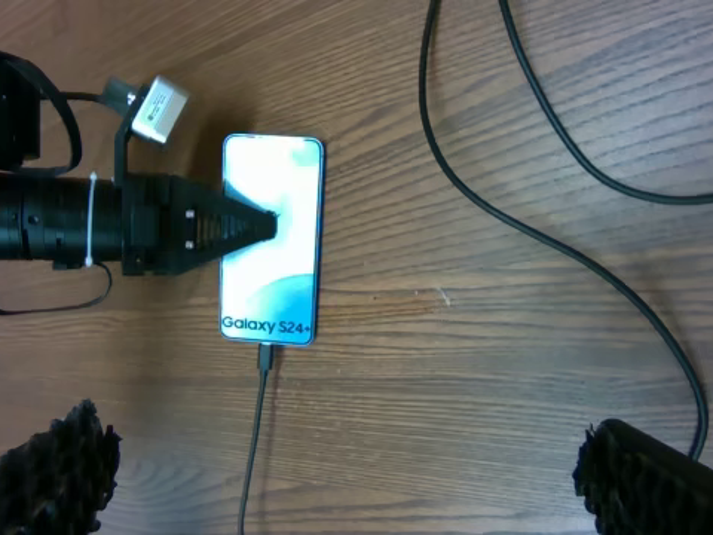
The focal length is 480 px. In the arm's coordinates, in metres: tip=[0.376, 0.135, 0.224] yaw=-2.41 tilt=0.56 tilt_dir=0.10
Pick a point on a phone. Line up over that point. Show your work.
Phone: at (272, 164)
Spot straight below the gripper: (531, 286)
Gap right in the picture ≈ -0.191 m
Gap up in the picture ≈ 0.082 m
Picture right, in the arm's axes = (cos(yaw), sin(yaw)) = (cos(-2.41), sin(-2.41)) = (-0.744, -0.668)
Picture up, in the arm's axes = (-sin(yaw), cos(yaw)) = (0.668, -0.744)
Move = gap right × picture right + gap up × picture up = -0.191 × (-0.744, -0.668) + 0.082 × (0.668, -0.744) = (0.197, 0.067) m
Goal = tip + move = (0.376, 0.135) + (0.197, 0.067) = (0.573, 0.202) m
Distance to move = √(0.197² + 0.067²) = 0.208 m
Already lined up (within 0.02 m)? 0.208 ≥ 0.02, so no
